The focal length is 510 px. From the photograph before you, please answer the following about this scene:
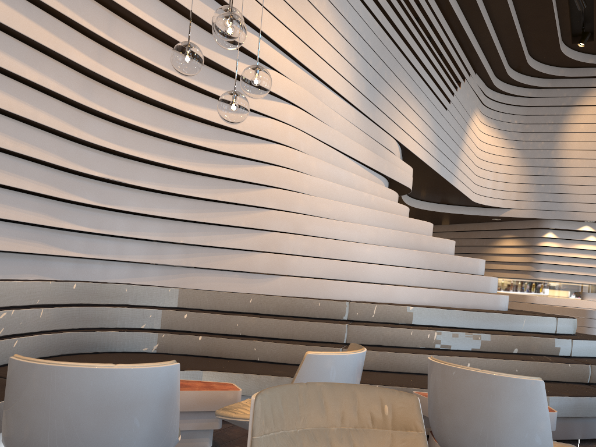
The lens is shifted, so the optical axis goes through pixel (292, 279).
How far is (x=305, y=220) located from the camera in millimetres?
4423

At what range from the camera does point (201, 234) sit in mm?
4106

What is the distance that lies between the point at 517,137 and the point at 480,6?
12.1 feet

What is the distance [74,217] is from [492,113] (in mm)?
9634

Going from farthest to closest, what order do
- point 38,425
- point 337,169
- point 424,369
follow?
1. point 337,169
2. point 424,369
3. point 38,425

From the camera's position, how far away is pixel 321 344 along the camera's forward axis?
164 inches

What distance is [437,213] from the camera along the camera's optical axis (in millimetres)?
11299

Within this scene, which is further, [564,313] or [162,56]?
[564,313]

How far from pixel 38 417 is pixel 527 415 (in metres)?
1.88

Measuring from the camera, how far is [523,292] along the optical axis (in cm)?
1200

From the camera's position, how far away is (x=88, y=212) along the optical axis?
354cm

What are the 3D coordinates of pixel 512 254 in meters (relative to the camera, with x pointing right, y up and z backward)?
(5.04, 0.56, -11.72)

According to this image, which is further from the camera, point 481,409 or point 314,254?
point 314,254

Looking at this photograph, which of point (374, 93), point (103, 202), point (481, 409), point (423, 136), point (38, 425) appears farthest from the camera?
point (423, 136)

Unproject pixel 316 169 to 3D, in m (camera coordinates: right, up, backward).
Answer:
(0.22, 0.99, -4.62)

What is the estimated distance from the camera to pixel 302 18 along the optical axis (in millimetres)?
4318

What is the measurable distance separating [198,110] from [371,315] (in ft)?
7.16

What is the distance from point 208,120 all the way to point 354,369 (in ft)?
7.44

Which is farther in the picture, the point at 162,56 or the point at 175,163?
the point at 175,163

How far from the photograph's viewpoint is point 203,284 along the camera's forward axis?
4196 mm

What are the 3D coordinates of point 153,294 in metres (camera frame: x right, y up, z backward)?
(-1.10, -0.13, -4.09)

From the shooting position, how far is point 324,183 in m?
4.66

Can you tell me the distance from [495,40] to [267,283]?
7.30 m
